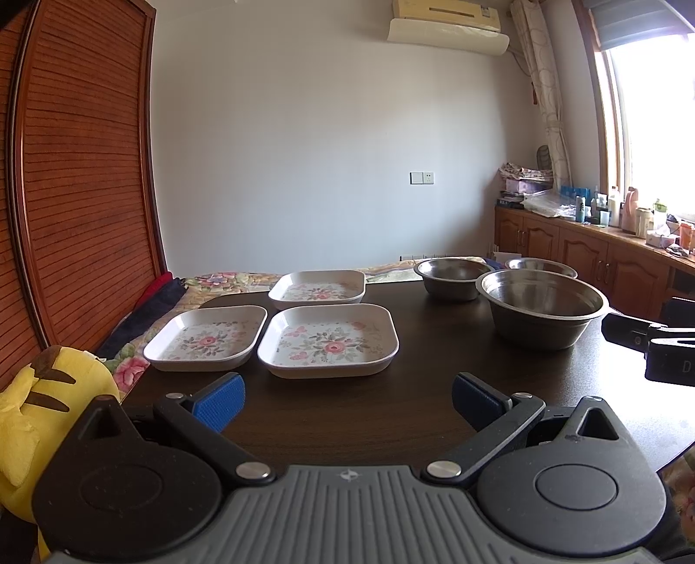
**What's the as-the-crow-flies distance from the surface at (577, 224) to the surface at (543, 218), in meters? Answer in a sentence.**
The distance is about 0.29 metres.

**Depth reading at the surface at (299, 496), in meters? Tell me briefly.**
Around 0.05 metres.

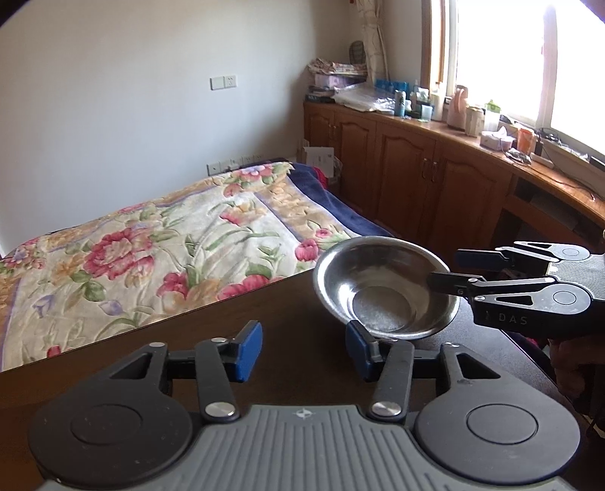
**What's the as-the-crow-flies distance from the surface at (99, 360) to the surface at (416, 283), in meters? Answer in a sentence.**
The distance is about 0.31 metres.

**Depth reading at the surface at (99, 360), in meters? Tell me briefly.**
Around 0.20 metres.

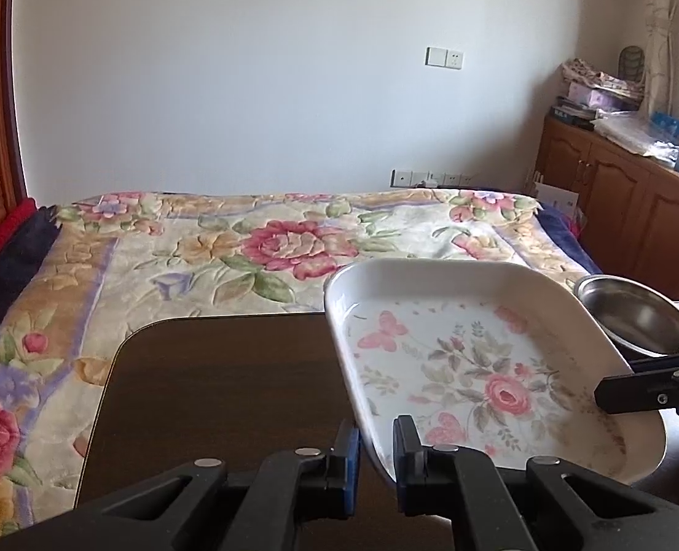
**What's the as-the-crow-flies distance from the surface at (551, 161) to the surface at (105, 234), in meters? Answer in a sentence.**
The distance is about 1.91 metres.

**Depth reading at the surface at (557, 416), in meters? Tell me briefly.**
Around 0.18 metres.

